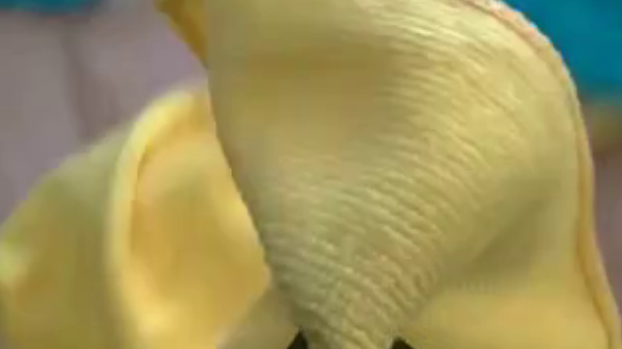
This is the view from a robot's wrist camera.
<question>What's the distance to pixel (318, 275) from the camera position, in m? Reply in plain English.</question>
<answer>Looks like 0.089 meters.</answer>
<question>which one closer to camera, pixel (303, 297) or pixel (114, 175)? Reply in plain English.</question>
<answer>Pretty sure it's pixel (303, 297).</answer>
<question>What's the z-distance of pixel (477, 53) from the camera, in m? Reply in plain English.</question>
<answer>Somewhere near 0.102 meters.</answer>
